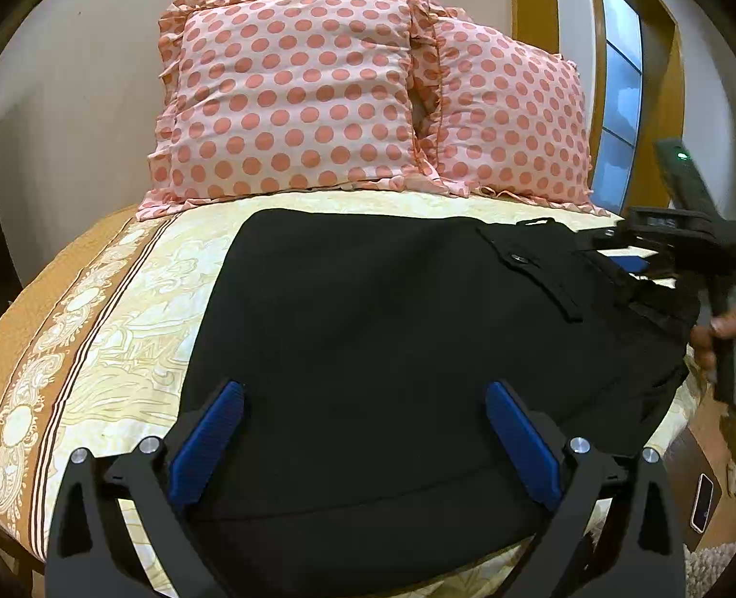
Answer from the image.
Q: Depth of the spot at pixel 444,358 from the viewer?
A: 142 mm.
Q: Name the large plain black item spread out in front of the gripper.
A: A black garment
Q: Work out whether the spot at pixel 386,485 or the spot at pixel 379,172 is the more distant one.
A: The spot at pixel 379,172.
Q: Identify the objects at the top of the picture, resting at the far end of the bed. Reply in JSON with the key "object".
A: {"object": "pillows"}
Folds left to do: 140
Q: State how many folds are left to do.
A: There are 140 folds left to do.
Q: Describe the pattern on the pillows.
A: Pink polka dots
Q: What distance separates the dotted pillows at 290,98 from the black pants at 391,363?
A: 425 mm.
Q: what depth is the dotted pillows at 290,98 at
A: 367 mm.
